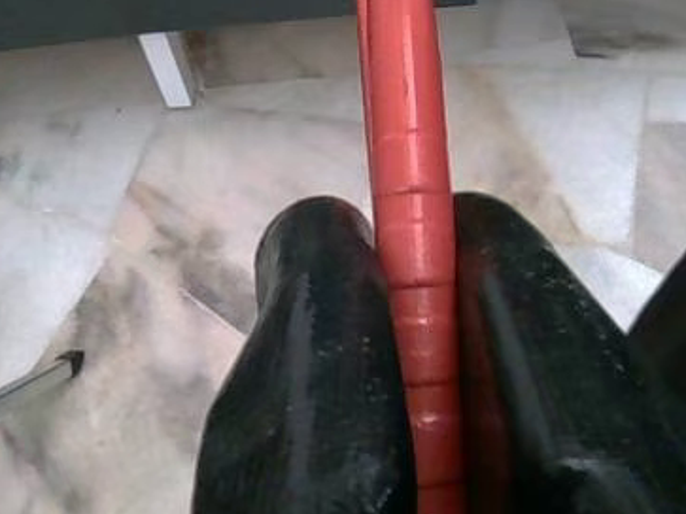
What's the range from the camera to point column 106, row 435?
=> 858 millimeters
Camera-to-point column 169, row 154 range?
=> 1060 millimeters
What distance separates point column 346, row 259 from the camera?
=> 75 millimeters
